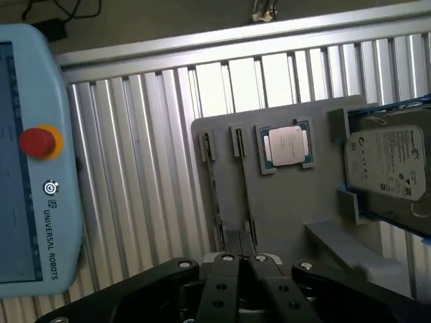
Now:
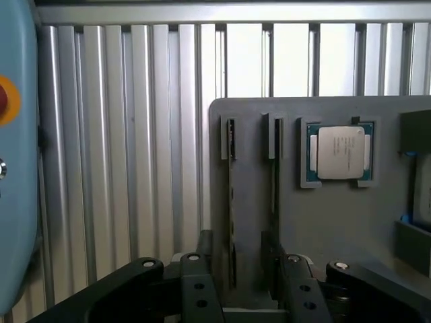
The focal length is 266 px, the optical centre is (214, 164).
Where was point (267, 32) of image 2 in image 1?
[226, 66]
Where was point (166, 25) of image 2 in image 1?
[153, 73]
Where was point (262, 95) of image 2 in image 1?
[227, 112]
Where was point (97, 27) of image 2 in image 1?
[105, 80]
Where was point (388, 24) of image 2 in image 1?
[310, 50]
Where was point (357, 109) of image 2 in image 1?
[294, 113]
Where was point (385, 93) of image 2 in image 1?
[316, 99]
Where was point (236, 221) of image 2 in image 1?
[220, 204]
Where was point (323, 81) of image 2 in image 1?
[269, 96]
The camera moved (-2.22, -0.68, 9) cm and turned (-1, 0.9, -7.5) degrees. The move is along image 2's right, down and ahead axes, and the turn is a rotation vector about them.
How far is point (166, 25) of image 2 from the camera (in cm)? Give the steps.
Match in image 1: (153, 73)
Lens distortion: small
Corrected for the turn = (153, 73) rotated by (1, -0.9, 7.5) degrees = (161, 60)
Shift in y = 60 − 25 = 35 px
Pixels from centre = 60 − 164 = -104 px
Depth = (focal length × move down − pixels from centre × move ahead) ÷ shift = (266 × (-0.68) − (-104) × 9) ÷ 35 = (-180.88 − (-936)) ÷ 35 = 755.12 ÷ 35 = 21.6 cm
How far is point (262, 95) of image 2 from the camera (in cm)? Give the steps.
Match in image 1: (227, 112)
Lens distortion: small
Corrected for the turn = (227, 112) rotated by (1, -0.9, 7.5) degrees = (230, 109)
Shift in x = 230 − 262 = -32 px
Pixels from centre = 230 − 214 = 16 px
Depth = (focal length × move right − pixels from centre × move ahead) ÷ shift = (266 × (-2.22) − 16 × 9) ÷ (-32) = (-590.52 − 144) ÷ (-32) = -734.52 ÷ (-32) = 23.0 cm
